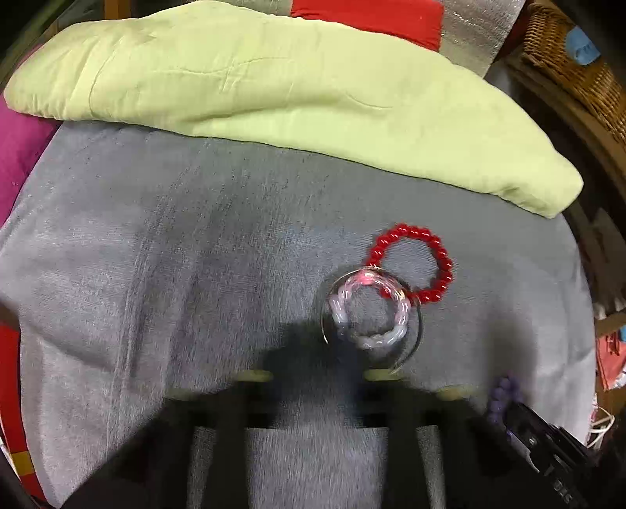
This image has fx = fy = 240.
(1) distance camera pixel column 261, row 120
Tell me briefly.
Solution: Looks like 17.4 cm.
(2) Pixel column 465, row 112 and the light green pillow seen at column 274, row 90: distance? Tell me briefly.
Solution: Roughly 20.1 cm in a straight line.
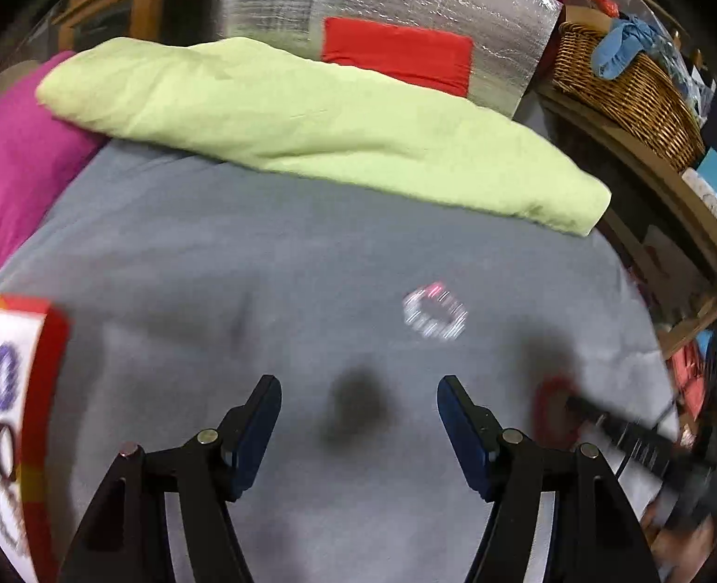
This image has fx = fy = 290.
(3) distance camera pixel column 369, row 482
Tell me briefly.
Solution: Looks like 12.8 cm.
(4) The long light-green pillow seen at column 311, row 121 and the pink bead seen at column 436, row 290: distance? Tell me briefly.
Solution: Roughly 20.7 cm in a straight line.
